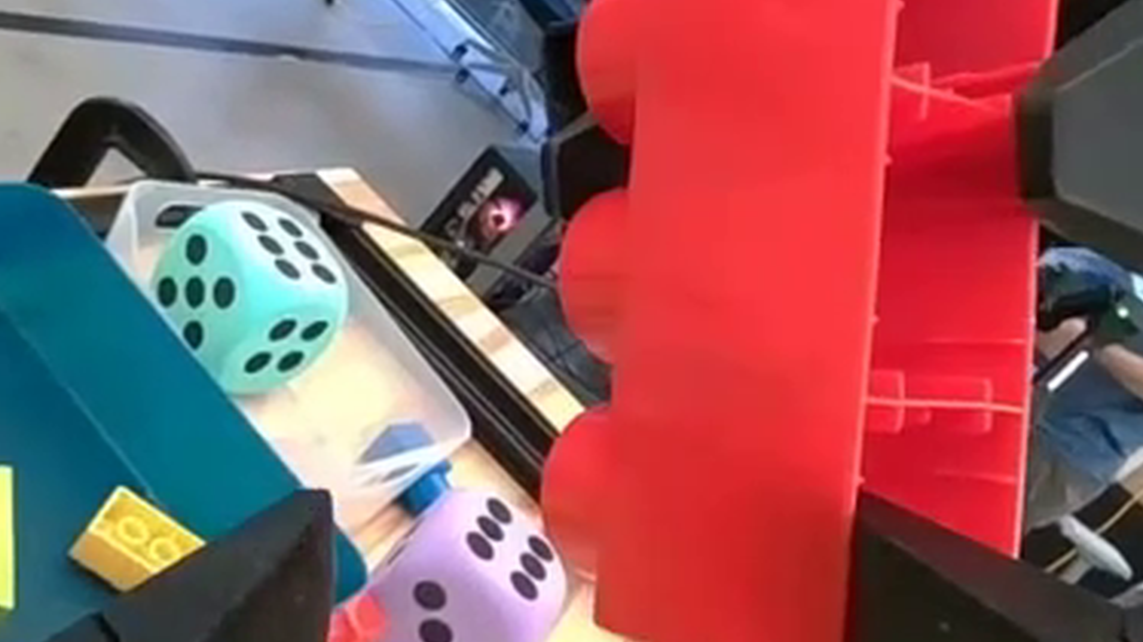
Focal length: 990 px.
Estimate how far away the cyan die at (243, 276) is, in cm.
55.4
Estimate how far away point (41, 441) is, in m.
0.457
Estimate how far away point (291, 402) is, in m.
0.606
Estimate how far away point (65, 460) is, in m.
0.460
